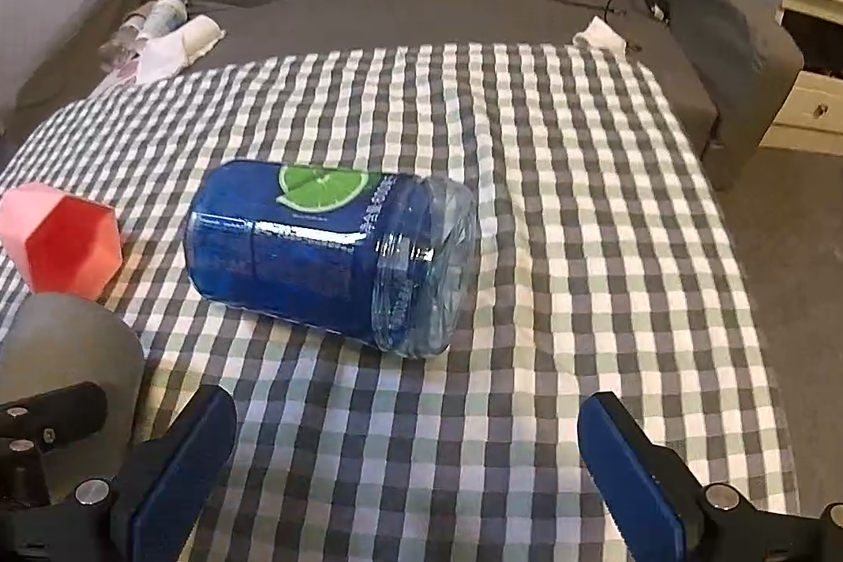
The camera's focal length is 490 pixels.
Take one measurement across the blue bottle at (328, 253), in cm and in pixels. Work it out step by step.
Real size ~ 6.0 cm
Opposite edges: (322, 328), (336, 169)
Apparent size = sqrt((336 - 322)**2 + (328 - 169)**2) = 160 px
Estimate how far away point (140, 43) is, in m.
0.85
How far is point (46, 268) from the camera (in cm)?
20.7
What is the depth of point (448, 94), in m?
0.30
